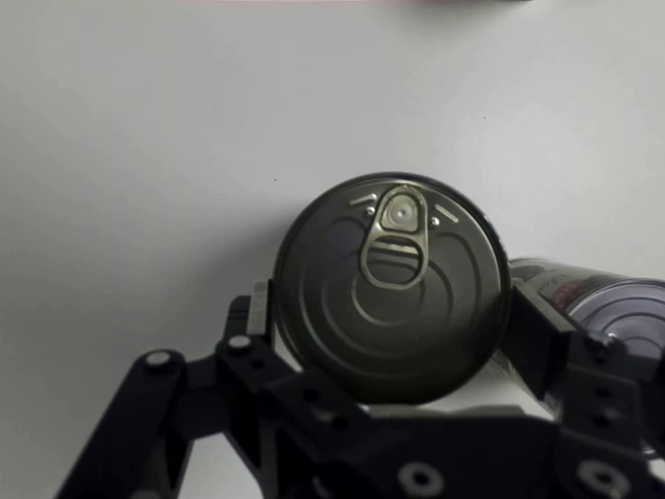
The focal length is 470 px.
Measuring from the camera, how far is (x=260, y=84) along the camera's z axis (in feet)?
0.953

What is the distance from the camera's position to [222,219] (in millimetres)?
296

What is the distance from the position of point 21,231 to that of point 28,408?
0.388 feet

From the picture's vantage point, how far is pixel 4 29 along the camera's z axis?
0.934 feet

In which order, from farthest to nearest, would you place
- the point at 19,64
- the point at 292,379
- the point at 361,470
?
the point at 19,64 → the point at 292,379 → the point at 361,470

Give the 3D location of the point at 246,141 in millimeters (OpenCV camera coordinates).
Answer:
(-54, -67, 293)

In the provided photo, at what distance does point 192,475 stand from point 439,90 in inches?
11.52

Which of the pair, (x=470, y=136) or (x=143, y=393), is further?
(x=470, y=136)

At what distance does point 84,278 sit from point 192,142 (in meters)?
0.113

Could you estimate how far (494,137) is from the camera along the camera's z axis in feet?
0.971

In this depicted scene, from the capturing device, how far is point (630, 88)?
29.6 centimetres

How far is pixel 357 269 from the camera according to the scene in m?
0.149

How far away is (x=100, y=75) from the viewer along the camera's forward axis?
28.8 centimetres

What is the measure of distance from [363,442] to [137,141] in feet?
0.878

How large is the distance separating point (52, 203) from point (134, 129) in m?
0.073

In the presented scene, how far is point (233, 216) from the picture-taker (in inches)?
11.64

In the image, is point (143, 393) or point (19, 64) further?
point (19, 64)

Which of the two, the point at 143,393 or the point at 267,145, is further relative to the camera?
the point at 267,145

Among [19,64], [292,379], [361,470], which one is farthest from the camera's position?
[19,64]

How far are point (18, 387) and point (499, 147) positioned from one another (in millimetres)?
346

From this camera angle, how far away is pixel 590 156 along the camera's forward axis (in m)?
0.298

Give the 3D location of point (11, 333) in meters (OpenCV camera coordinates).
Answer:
(-0.213, 0.056, 0.298)

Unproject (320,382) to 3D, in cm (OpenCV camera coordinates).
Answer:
(-0.3, 2.7, 9.6)
